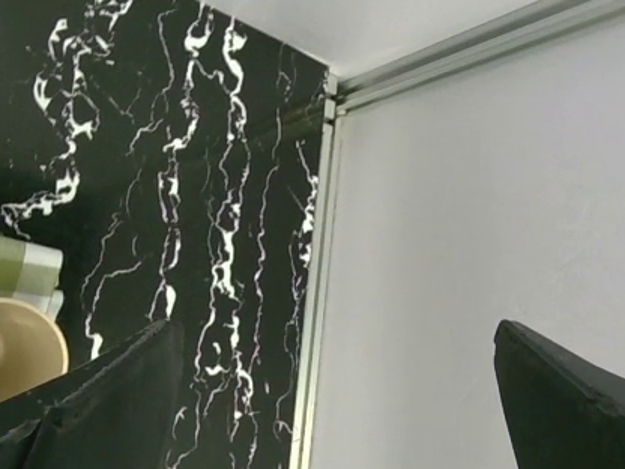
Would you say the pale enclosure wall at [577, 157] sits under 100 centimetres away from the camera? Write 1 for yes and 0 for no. 1
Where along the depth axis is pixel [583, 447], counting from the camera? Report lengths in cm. About 9.1 centimetres from the camera.
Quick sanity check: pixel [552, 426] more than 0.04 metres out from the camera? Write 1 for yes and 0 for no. 1
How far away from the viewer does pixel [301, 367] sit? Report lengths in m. Looks like 0.605 metres.
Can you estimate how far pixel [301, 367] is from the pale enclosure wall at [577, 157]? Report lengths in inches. Around 13.1 inches.
